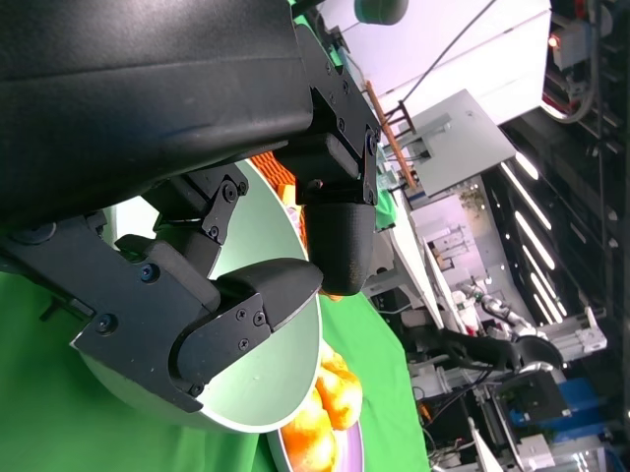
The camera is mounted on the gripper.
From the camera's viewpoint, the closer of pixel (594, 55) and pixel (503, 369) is pixel (503, 369).
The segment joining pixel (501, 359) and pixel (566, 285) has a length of 4.40 meters.
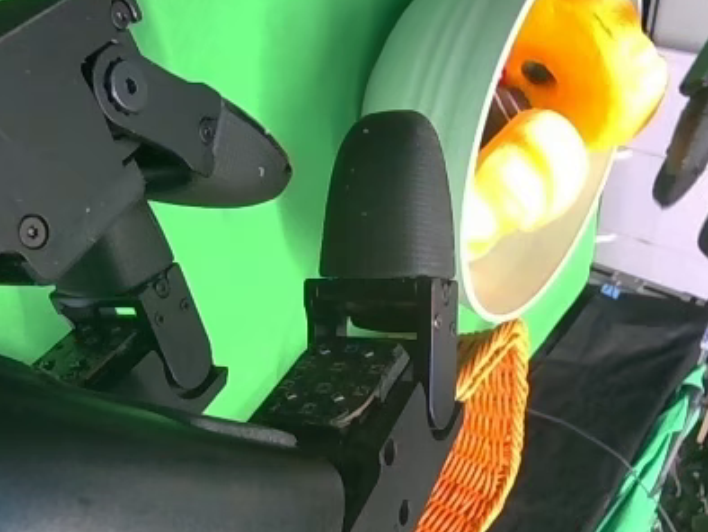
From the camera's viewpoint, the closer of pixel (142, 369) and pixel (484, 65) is pixel (142, 369).
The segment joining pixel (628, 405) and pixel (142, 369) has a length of 1.08 meters.
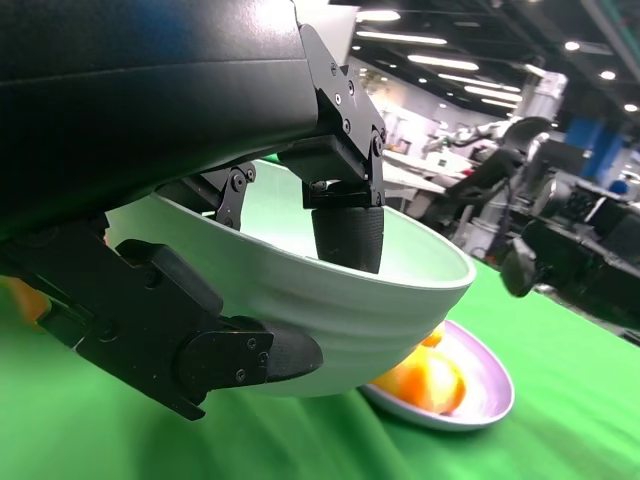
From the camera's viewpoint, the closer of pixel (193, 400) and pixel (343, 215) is pixel (193, 400).
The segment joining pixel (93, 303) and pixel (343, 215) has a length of 0.09 meters.
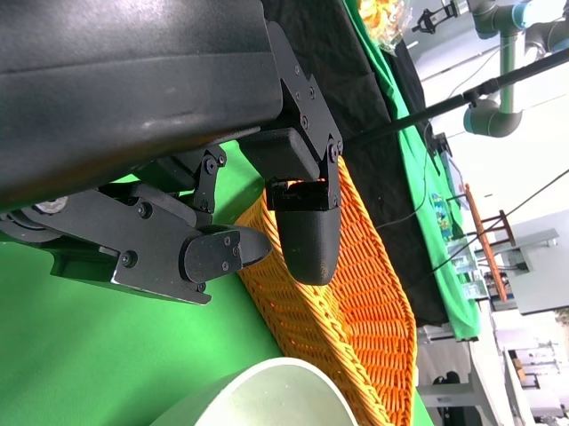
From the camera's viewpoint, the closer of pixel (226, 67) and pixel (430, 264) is pixel (226, 67).
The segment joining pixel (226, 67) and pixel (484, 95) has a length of 0.79 meters.
